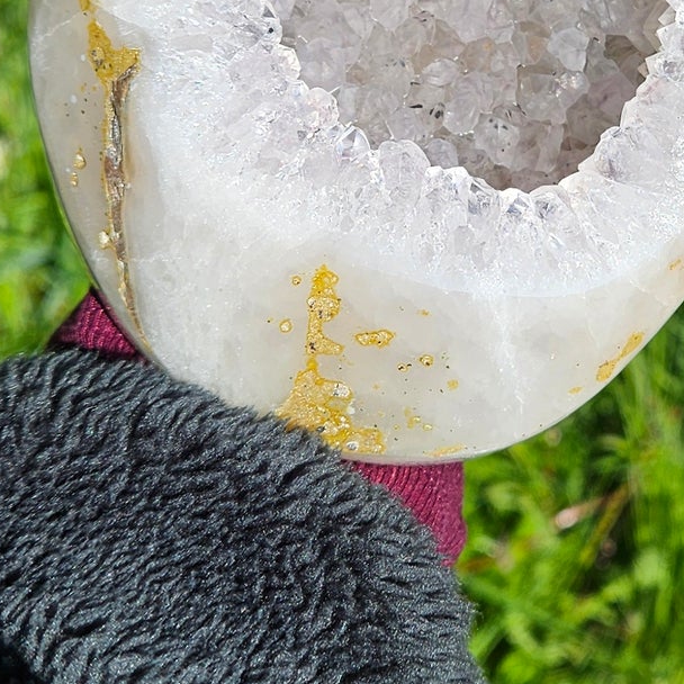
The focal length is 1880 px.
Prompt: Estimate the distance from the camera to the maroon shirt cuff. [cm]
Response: It's about 29.4 cm away.

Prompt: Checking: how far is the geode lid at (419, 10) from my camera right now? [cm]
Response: Approximately 28.0 cm.

